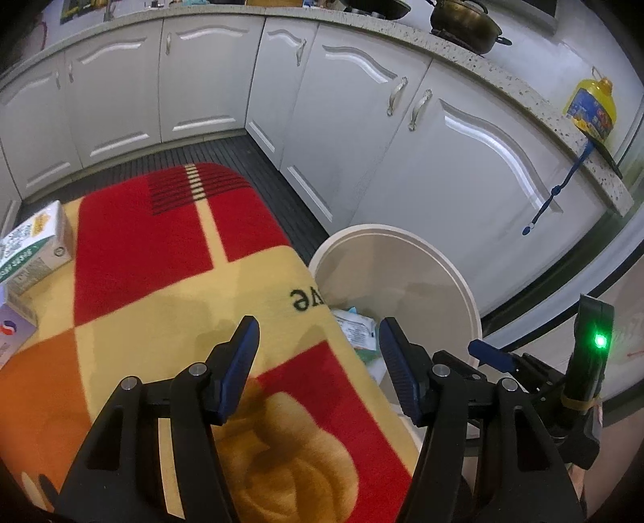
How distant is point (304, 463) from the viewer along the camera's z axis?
11.2cm

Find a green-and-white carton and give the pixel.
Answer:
[34, 246]

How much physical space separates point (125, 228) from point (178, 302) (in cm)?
9.4

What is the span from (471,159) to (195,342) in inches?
20.05

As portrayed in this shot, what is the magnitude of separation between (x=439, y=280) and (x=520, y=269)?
0.629 ft

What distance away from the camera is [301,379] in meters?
0.145

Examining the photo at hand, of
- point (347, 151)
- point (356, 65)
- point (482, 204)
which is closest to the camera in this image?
point (482, 204)

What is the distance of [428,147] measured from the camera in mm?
448

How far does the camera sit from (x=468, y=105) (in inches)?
13.14

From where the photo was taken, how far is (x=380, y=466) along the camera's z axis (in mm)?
119

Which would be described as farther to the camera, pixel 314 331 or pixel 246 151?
pixel 246 151

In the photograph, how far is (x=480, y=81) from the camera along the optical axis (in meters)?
0.285

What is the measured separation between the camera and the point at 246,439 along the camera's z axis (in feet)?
0.370

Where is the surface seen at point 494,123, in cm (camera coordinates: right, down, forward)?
(31.7, -25.2, 31.0)

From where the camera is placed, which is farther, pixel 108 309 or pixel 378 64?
pixel 378 64

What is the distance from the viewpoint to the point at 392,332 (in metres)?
0.102

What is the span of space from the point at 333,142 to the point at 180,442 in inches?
30.08

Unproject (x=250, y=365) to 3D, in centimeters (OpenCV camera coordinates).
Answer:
(-3.1, 4.6, 10.1)
